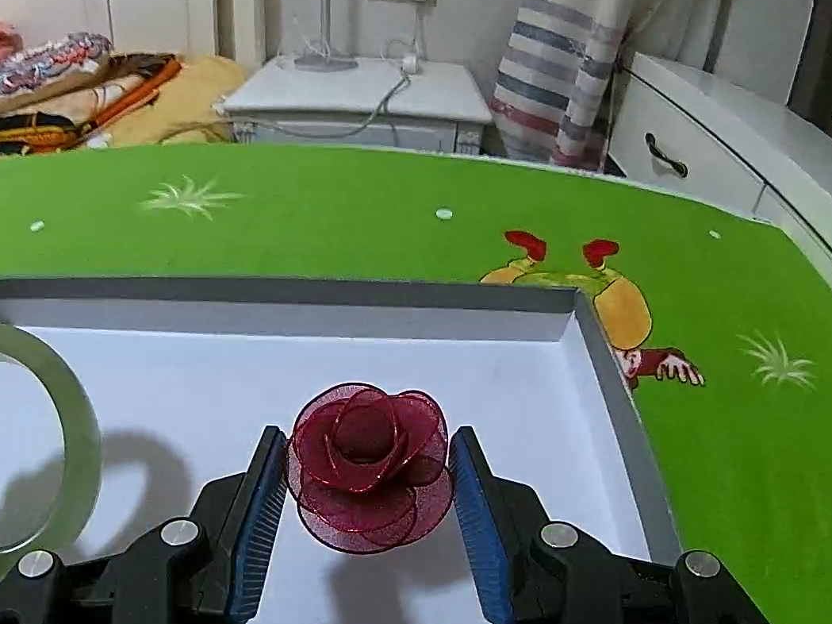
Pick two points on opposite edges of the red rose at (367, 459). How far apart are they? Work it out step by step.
Real size ≈ 4.0 cm
Opposite edges: (361, 383), (376, 552)
Size in pixels = sqrt((376 - 361)^2 + (552 - 383)^2) = 170 px
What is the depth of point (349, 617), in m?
0.128
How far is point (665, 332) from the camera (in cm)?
22.4
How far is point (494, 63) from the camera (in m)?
1.135
